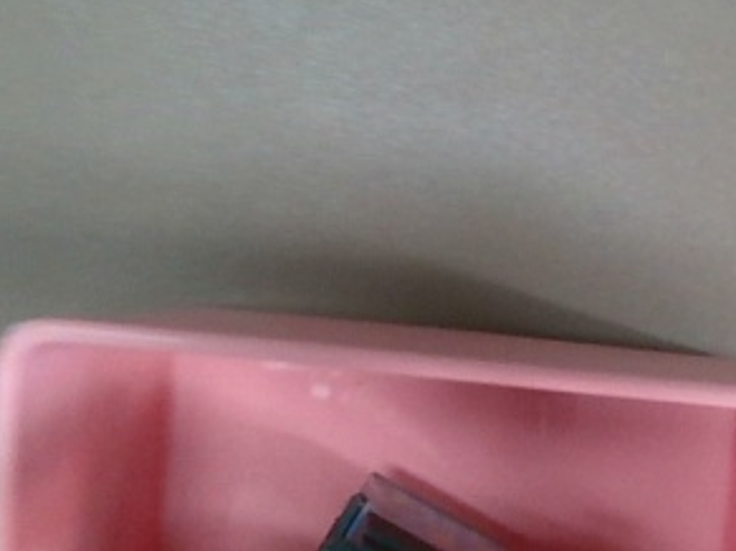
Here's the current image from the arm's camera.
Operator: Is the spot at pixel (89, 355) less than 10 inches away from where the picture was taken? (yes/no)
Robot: Yes.
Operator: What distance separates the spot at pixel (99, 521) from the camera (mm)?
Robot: Somewhere near 190 millimeters.
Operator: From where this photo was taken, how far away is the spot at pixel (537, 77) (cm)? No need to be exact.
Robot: Approximately 21 centimeters.
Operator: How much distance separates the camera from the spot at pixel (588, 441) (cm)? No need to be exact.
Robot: Somewhere near 22 centimeters.
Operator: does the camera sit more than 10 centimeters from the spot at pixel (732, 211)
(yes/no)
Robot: Yes.
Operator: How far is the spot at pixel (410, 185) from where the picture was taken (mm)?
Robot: It's about 213 millimeters away.
